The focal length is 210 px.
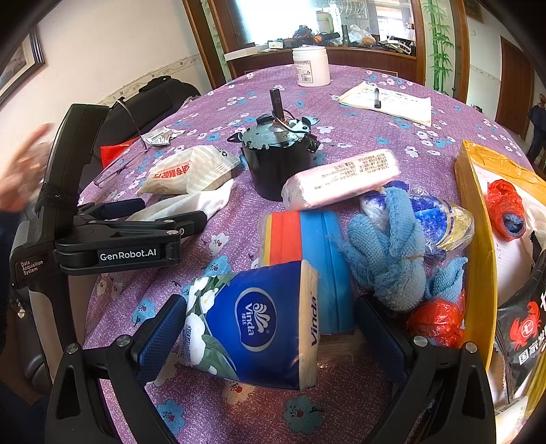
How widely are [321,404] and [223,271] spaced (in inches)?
4.27

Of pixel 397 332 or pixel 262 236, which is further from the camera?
pixel 262 236

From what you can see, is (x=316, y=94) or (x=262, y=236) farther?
(x=316, y=94)

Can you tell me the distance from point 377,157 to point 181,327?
15.9 cm

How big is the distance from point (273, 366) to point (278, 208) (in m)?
0.131

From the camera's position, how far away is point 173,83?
108.6 centimetres

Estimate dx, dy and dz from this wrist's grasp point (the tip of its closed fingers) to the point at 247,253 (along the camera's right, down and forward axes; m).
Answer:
(-0.017, -0.024, 0.024)

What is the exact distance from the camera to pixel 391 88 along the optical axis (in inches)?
13.81

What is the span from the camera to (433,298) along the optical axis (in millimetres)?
77

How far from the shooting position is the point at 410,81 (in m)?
0.359

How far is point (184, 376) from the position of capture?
100 mm

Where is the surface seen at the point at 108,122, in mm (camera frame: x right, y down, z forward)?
(-992, -697, 855)

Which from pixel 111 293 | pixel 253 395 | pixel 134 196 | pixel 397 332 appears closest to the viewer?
pixel 397 332

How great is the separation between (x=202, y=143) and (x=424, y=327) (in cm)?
33.8

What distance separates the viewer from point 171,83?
1.077 meters

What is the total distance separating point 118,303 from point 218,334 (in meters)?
0.125

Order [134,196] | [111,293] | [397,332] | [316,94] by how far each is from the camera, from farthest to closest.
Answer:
1. [316,94]
2. [134,196]
3. [111,293]
4. [397,332]

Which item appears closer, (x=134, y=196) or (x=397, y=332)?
(x=397, y=332)

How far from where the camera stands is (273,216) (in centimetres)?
14.2

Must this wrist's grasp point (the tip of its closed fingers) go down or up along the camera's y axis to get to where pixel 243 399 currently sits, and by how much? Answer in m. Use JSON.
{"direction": "down", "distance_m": 0.054}

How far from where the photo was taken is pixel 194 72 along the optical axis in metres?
1.316

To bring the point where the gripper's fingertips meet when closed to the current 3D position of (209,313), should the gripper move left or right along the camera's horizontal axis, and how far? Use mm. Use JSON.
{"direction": "left", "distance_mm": 29}

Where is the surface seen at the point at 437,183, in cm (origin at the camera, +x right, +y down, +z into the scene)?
(16.9, -5.3, 15.5)

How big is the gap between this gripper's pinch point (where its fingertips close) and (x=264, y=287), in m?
0.051

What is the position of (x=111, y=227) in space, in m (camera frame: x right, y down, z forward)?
(-0.104, -0.005, 0.109)

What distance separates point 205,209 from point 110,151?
1.014m

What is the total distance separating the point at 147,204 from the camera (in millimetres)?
227
